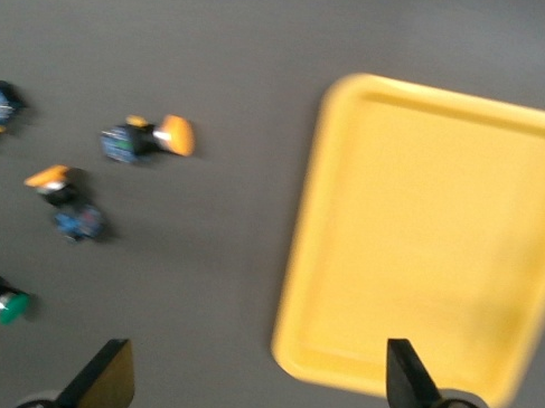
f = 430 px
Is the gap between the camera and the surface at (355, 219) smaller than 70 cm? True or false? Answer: True
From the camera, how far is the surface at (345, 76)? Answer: 42.3 cm
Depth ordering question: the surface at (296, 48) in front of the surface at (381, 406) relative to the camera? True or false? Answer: True
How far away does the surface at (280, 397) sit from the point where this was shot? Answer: 53.3 cm
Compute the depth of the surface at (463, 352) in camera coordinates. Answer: 49.4 cm
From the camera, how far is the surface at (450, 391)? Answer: 49.5 cm
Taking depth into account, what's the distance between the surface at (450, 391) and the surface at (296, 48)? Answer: 41.9 cm
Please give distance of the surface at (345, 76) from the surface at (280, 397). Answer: 38.5 cm
